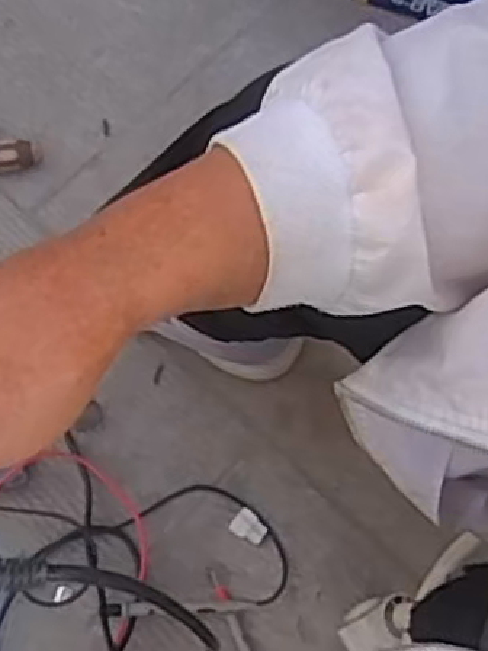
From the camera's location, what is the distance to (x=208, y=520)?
30.89 inches

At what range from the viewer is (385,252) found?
29.9cm

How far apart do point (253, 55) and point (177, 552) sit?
20.83 inches

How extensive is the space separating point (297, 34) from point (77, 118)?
264 mm

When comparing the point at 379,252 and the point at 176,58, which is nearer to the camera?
the point at 379,252

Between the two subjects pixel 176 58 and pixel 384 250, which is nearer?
pixel 384 250

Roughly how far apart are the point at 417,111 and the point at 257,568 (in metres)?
0.56

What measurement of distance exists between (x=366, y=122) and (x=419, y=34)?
2.60 inches

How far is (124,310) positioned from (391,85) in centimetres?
12.0

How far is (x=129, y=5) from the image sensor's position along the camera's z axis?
3.145 feet

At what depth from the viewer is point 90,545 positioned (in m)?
0.73

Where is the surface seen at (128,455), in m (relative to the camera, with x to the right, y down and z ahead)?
(-0.104, 0.114, 0.791)

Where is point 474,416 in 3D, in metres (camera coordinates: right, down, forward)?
(0.085, 0.032, 0.335)

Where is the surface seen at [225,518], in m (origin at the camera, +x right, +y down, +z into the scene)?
(-0.017, 0.167, 0.788)

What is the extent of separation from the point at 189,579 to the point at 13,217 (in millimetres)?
383

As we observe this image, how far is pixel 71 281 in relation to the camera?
270 mm

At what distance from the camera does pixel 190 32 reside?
960 mm

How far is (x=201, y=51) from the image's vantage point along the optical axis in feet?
3.13

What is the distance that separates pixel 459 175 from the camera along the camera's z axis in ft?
1.02

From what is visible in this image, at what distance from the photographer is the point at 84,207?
34.53 inches
